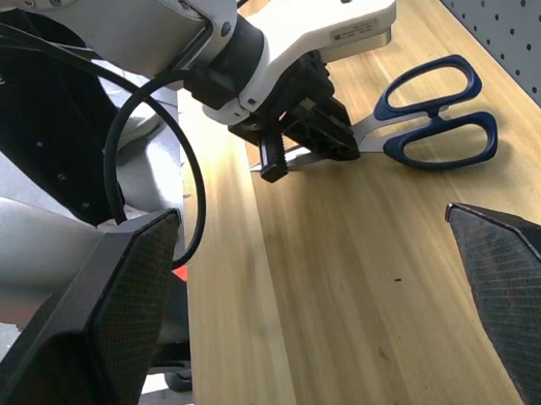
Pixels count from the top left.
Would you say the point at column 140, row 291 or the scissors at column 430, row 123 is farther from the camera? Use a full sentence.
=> As for the point at column 140, row 291 and the scissors at column 430, row 123, the farther away is the scissors at column 430, row 123.
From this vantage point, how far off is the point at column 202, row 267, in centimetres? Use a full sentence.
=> Looking through the camera, the point at column 202, row 267 is about 27.3 centimetres away.
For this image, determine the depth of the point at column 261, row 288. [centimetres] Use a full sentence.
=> The point at column 261, row 288 is at a depth of 25.7 centimetres.
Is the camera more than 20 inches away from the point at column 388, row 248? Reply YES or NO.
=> NO.
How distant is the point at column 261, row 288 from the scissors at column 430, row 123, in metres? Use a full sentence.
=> The straight-line distance between the scissors at column 430, row 123 and the point at column 261, row 288 is 0.166 metres.
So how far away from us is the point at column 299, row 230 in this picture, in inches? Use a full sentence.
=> Measured from the camera, the point at column 299, row 230 is 11.0 inches away.
